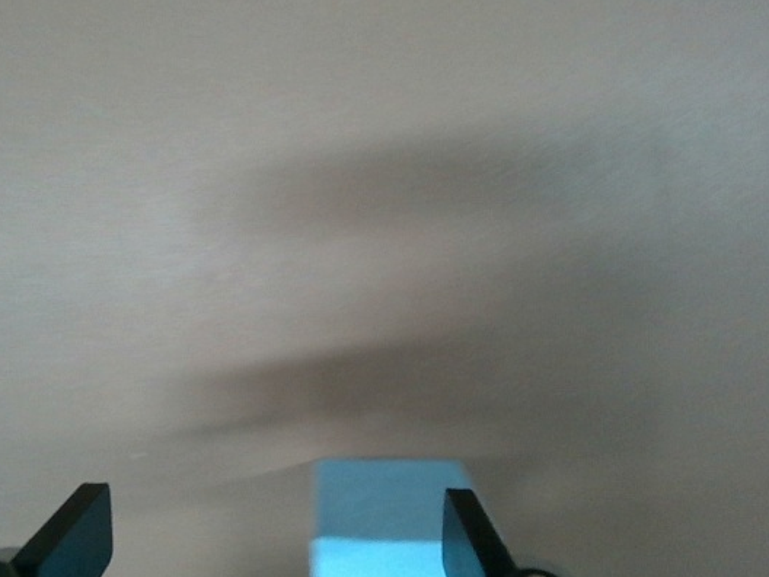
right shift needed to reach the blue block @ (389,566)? yes
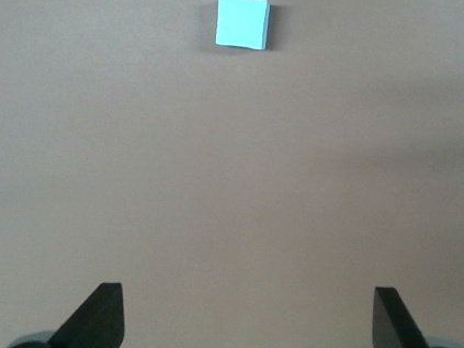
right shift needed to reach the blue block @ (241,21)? no
